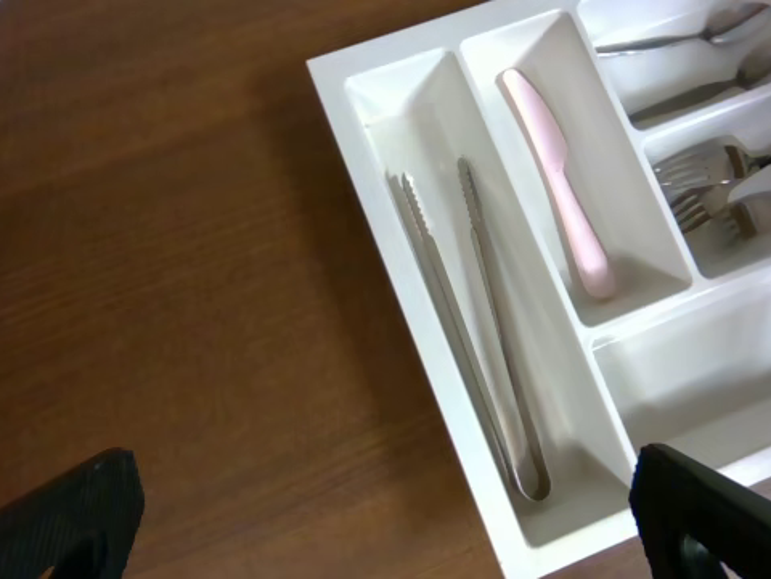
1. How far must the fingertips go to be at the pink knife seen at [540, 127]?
33.2 cm.
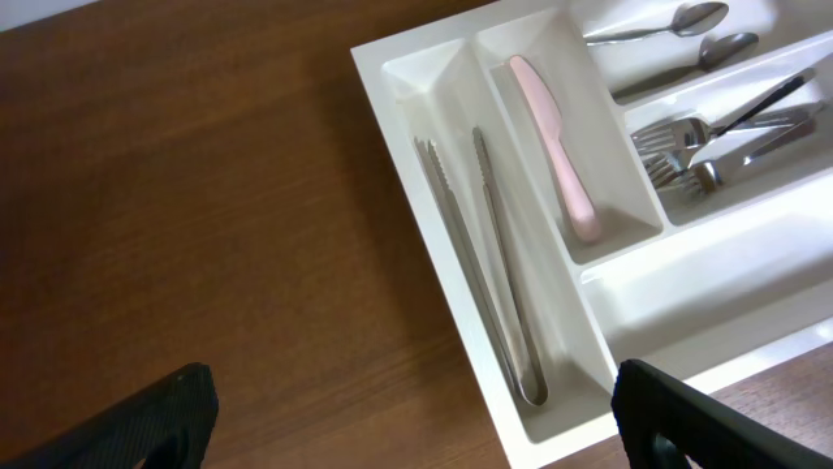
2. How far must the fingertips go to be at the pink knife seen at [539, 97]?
33.5 cm.
